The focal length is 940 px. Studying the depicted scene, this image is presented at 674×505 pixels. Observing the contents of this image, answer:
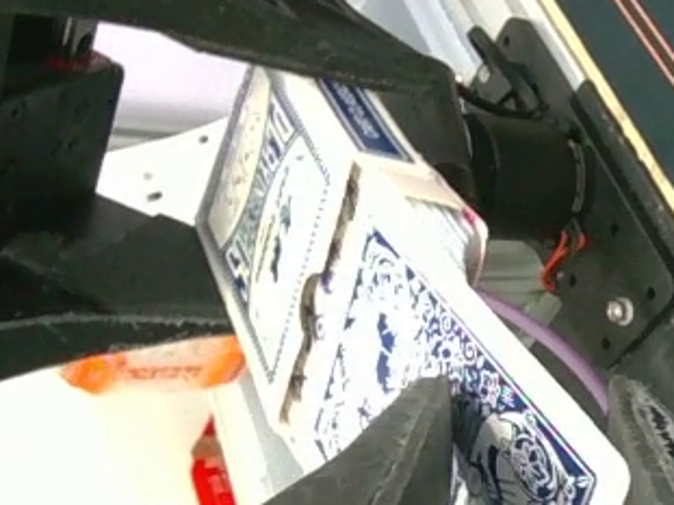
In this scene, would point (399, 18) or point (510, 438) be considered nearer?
point (510, 438)

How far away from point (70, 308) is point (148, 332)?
0.060 ft

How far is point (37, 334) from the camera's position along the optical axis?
22.8 centimetres

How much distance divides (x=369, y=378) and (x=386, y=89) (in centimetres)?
7.7

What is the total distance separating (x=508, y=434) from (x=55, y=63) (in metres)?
0.15

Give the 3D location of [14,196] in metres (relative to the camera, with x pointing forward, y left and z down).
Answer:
(0.231, 0.070, -0.012)

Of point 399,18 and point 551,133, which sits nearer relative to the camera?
point 551,133

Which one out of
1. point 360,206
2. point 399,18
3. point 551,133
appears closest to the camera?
point 360,206

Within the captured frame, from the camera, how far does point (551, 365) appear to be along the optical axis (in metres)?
0.49

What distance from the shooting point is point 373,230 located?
175 millimetres

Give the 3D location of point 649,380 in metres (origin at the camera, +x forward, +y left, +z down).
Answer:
(0.432, -0.149, 0.061)

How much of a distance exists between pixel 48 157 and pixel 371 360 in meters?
0.10

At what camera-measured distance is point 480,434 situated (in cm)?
13.8

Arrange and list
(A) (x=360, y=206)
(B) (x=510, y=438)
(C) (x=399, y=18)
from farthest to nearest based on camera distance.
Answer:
(C) (x=399, y=18), (A) (x=360, y=206), (B) (x=510, y=438)

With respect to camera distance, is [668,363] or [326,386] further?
[668,363]

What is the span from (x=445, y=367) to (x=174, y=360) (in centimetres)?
69.7

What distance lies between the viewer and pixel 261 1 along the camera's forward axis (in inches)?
8.07

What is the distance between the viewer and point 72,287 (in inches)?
9.30

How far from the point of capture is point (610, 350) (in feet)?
1.48

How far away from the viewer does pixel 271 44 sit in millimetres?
207

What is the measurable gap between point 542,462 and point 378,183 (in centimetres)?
6.8

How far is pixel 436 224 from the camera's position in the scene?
16.2 centimetres

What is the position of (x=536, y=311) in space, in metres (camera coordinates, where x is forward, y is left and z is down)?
(0.498, -0.108, 0.032)
